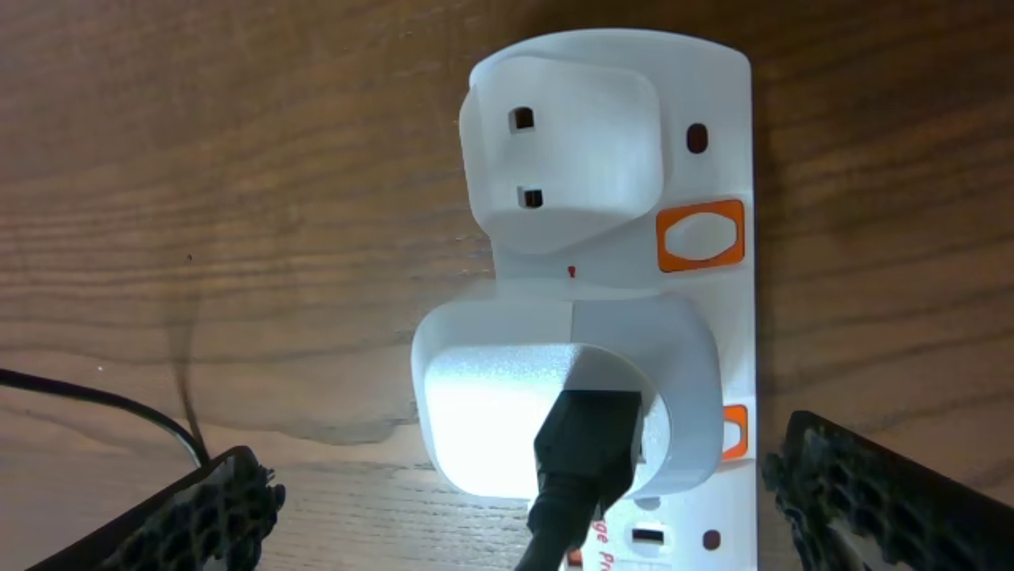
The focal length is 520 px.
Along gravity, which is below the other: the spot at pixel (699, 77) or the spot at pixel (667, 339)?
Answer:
the spot at pixel (699, 77)
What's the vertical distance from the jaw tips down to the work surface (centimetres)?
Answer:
7.4 centimetres
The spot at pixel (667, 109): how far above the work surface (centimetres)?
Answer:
2.8 centimetres
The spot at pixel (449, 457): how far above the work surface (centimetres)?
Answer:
5.7 centimetres
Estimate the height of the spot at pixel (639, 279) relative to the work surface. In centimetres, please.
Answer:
2.7 centimetres
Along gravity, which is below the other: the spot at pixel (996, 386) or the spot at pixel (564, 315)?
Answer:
the spot at pixel (996, 386)
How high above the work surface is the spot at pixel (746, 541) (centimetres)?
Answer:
2.1 centimetres
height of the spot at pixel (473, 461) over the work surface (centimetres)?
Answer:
5.7 centimetres
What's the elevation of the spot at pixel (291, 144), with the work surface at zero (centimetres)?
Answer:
0.0 centimetres
